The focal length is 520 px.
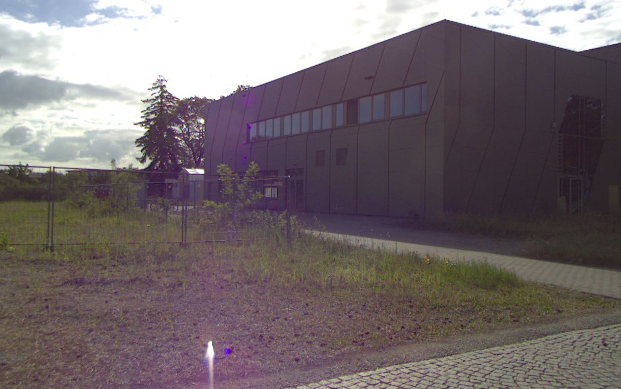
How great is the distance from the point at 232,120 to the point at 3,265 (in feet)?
127

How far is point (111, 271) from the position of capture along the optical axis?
8.32m

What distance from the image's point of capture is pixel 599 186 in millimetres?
36448

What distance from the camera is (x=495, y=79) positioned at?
30.3 metres

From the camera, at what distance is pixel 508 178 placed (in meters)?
31.0

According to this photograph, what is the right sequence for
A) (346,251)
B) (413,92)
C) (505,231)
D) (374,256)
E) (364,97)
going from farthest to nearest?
1. (364,97)
2. (413,92)
3. (505,231)
4. (346,251)
5. (374,256)

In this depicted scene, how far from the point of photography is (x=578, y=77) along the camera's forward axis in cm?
3535

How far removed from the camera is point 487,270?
994cm

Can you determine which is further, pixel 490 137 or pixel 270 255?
pixel 490 137

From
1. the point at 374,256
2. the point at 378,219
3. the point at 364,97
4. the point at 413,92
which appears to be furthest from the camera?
the point at 364,97

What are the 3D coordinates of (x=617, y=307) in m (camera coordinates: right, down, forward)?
(3.97, 1.42, 7.49)

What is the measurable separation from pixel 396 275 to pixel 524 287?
201 centimetres

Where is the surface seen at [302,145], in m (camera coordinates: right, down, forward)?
(-0.66, -3.44, 38.09)

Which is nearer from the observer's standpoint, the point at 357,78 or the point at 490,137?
the point at 490,137

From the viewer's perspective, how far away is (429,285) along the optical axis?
8428mm

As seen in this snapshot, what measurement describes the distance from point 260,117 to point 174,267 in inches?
1378

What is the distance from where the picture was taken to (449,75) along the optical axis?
28261 millimetres

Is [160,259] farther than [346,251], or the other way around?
[346,251]

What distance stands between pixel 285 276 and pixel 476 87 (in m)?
23.3

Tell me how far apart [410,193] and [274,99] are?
1557cm

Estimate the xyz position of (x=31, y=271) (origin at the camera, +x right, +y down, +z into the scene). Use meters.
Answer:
(-4.53, 1.22, 7.99)

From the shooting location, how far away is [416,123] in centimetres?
2911

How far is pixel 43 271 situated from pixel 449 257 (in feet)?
25.4
